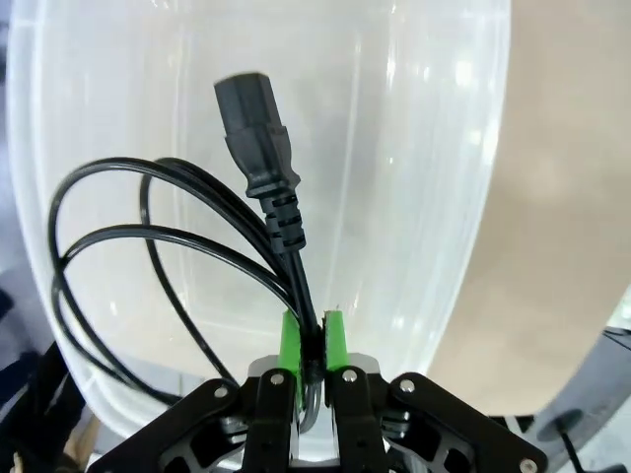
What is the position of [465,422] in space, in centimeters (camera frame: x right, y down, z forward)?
(4.3, 5.0, 8.5)

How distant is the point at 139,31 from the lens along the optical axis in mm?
180

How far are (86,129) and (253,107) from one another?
0.424 feet

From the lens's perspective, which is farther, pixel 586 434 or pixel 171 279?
pixel 586 434

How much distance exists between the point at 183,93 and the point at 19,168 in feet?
0.388

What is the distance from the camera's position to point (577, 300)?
289 millimetres

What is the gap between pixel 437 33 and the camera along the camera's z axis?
197 millimetres

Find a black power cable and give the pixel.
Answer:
(266, 188)

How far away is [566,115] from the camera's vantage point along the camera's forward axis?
0.213 m

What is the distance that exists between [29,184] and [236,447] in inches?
6.12

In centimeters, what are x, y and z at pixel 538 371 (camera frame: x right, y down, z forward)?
(25.8, 14.6, 33.4)

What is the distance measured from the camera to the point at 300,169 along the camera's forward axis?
238mm

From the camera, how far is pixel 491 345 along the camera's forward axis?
314 mm

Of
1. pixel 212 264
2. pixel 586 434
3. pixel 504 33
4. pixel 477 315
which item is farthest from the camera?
pixel 586 434

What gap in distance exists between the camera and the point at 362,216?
25.6 centimetres

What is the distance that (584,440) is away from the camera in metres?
1.894

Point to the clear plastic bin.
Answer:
(424,149)

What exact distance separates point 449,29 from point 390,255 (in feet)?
0.566

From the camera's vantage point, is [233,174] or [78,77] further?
[233,174]
